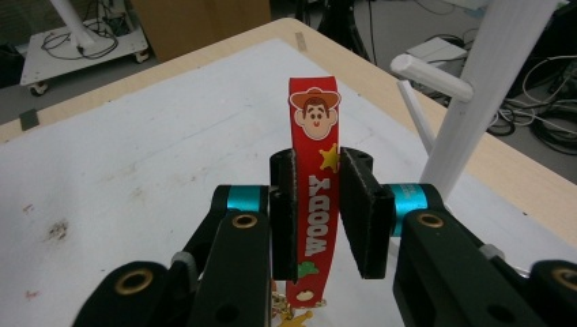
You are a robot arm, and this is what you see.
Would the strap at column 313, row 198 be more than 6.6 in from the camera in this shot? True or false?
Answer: false
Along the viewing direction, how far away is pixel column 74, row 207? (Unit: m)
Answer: 0.28 m
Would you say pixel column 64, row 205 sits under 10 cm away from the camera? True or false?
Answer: false
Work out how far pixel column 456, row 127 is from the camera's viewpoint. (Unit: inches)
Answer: 6 in
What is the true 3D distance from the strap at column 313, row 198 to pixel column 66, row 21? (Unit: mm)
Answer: 2096 mm
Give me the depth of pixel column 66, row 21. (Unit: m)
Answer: 1.61 m
